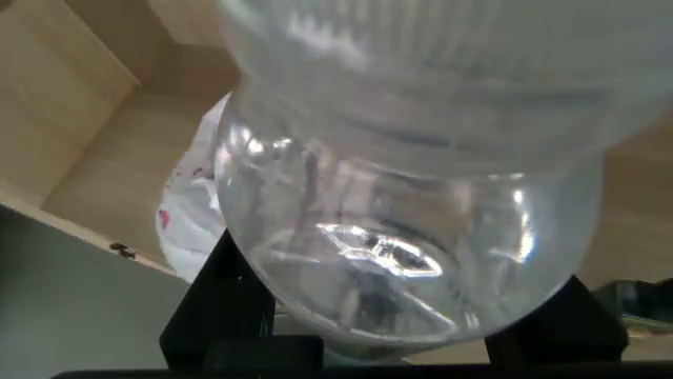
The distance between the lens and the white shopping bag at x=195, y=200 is 46.9 centimetres.
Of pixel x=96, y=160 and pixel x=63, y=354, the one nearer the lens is pixel x=96, y=160.
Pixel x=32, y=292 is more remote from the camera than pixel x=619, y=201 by 97.8 centimetres.
